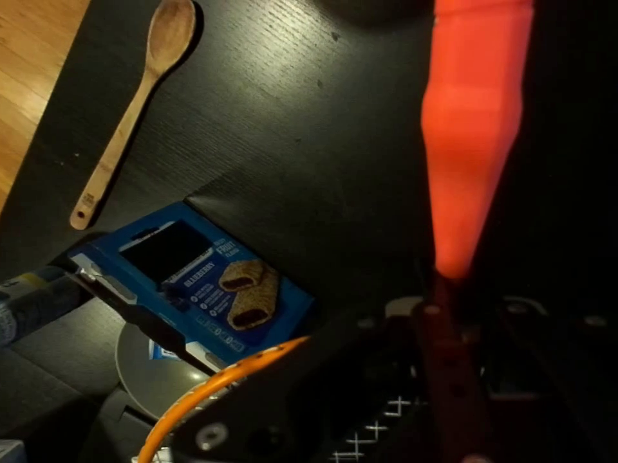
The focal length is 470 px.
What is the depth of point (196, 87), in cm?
52.2
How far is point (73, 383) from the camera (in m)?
0.639
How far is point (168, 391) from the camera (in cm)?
55.9
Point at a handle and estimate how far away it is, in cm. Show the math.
Pixel: (93, 191)
Endpoints: (75, 228), (154, 74)
Size in pixels = √((154 - 75)² + (228 - 74)²) = 173 px
Real size ≈ 20.9 cm
Depth = focal length × real size / size in pixels = 470 × 20.9 / 173 = 56.8 cm
